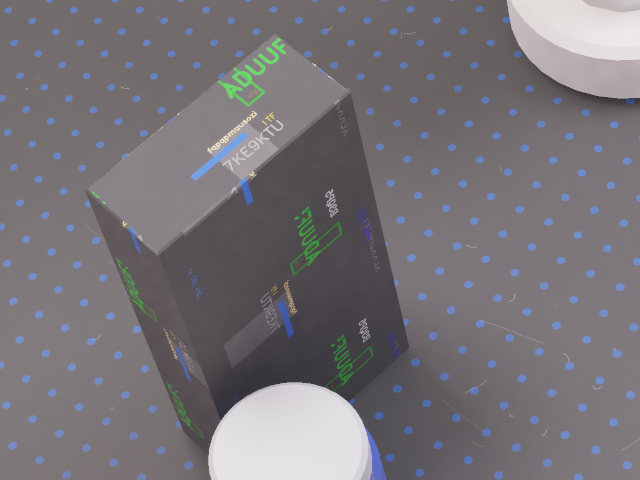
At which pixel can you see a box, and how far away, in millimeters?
(254, 241), 840 millimeters

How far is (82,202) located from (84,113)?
1.87 inches

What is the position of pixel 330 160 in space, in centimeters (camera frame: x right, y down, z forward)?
(0.4, -2.8, 84.4)

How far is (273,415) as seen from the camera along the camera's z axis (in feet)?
2.81

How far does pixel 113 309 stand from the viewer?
100.4cm

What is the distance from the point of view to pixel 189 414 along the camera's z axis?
0.94m

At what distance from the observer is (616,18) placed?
100.4 cm

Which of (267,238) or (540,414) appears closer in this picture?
(267,238)

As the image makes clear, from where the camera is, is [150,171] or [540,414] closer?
[150,171]

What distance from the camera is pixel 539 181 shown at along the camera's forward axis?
1.01 metres

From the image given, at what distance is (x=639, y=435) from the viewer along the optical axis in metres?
0.94

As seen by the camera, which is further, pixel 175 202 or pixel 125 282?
pixel 125 282

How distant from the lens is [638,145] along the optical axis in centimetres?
101.0

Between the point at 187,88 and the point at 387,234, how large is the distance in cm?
12.2

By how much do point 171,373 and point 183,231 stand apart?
118mm

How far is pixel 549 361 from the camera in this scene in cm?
96.0

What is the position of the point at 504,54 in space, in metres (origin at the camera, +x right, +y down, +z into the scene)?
(0.080, -0.081, 1.046)
